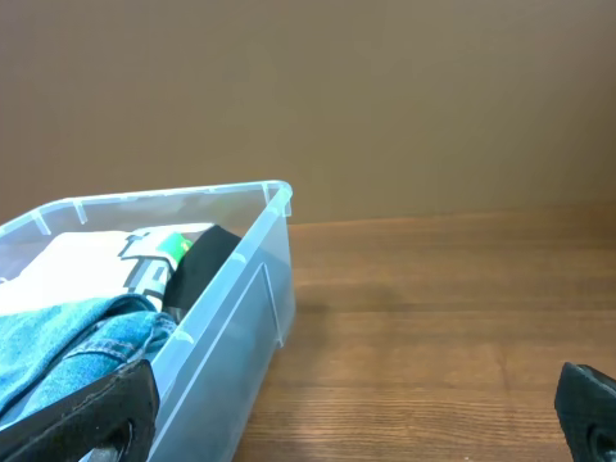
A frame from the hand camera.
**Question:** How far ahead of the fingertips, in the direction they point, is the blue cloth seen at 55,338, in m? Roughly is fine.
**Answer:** 0.11 metres

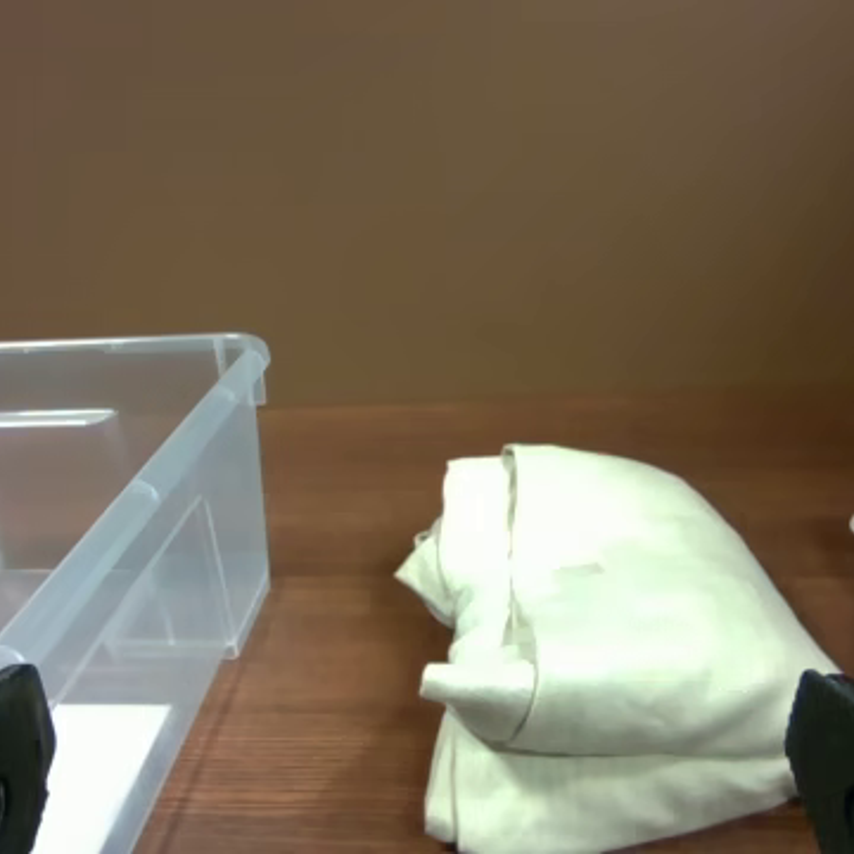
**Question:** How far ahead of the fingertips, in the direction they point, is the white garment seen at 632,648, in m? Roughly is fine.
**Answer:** 0.14 metres

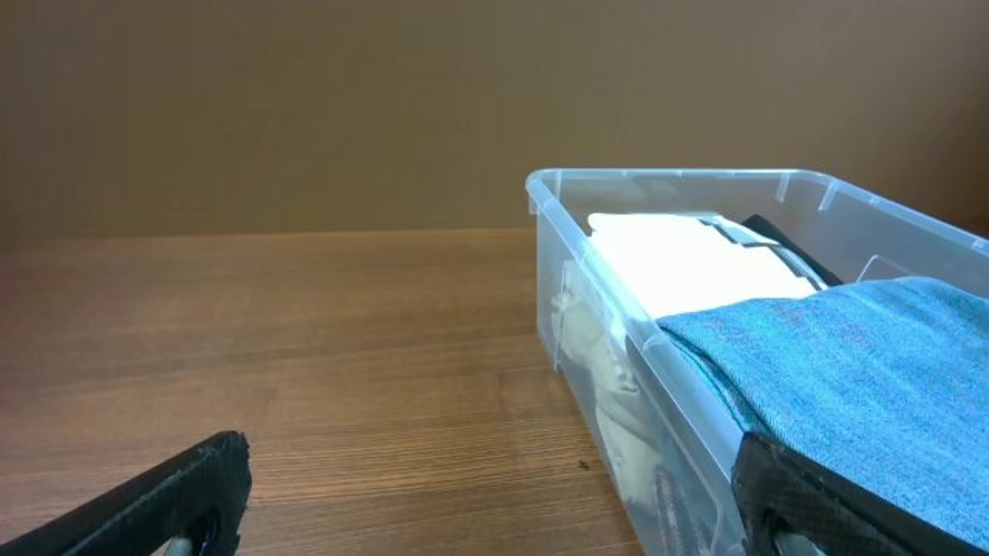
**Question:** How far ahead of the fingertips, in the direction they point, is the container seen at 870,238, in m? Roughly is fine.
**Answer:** 0.30 metres

